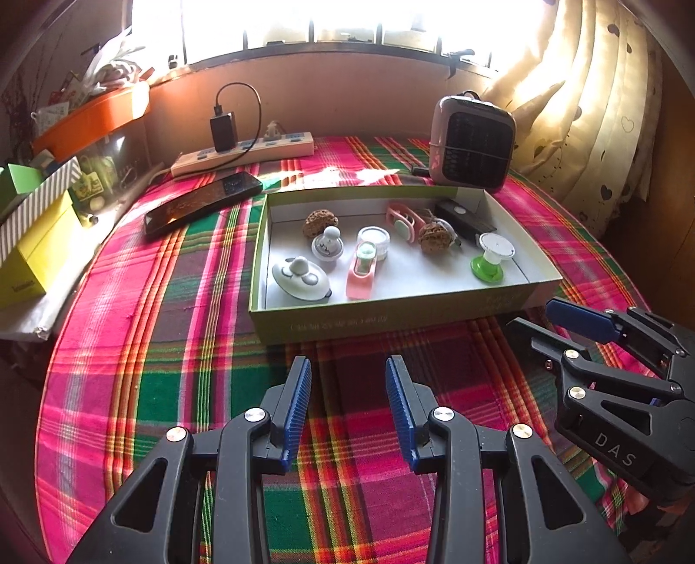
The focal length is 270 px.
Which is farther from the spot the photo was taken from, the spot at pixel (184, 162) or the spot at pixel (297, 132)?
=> the spot at pixel (297, 132)
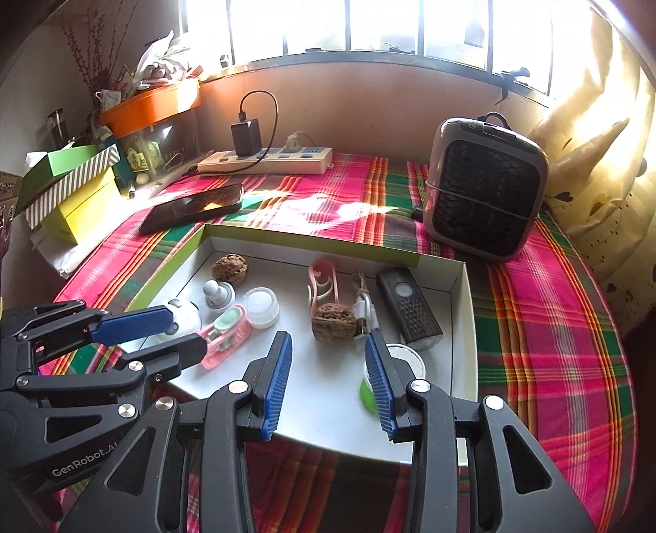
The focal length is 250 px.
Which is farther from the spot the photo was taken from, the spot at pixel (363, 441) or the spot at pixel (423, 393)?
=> the spot at pixel (363, 441)
